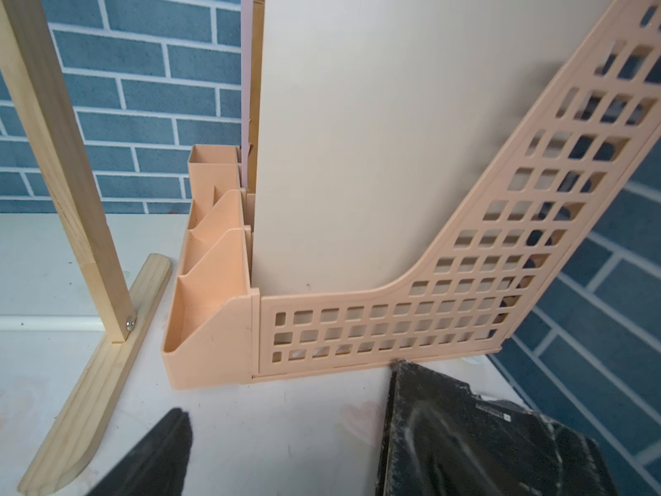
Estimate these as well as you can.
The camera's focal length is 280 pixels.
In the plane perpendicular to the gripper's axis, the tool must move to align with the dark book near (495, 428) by 14.7 cm to the right and 11.0 cm down.
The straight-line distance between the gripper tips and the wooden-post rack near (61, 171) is 18.7 cm.
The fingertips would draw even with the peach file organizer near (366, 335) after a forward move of 12.3 cm.
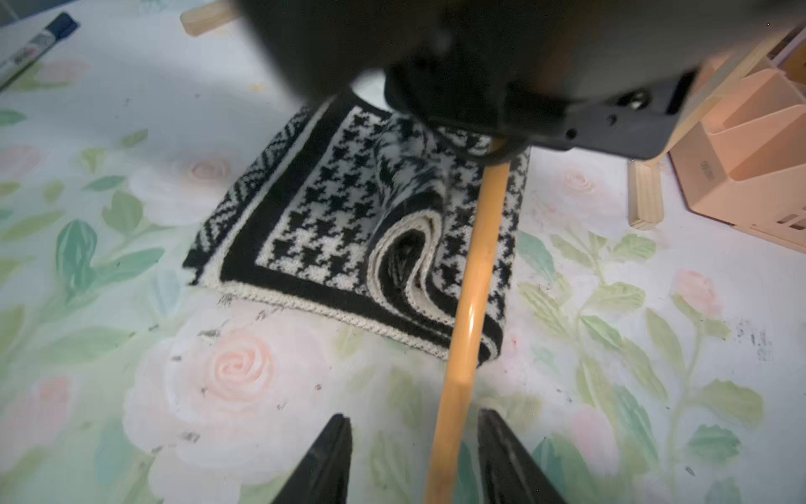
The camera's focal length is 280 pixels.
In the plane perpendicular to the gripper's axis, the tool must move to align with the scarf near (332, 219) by 6.2 cm to the left and 1.5 cm up.
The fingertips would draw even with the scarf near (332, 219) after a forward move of 15.6 cm.
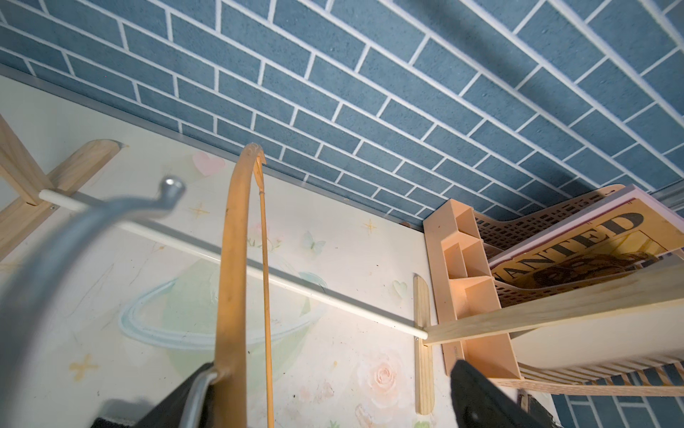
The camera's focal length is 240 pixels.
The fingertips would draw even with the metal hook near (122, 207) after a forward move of 25.5 cm.
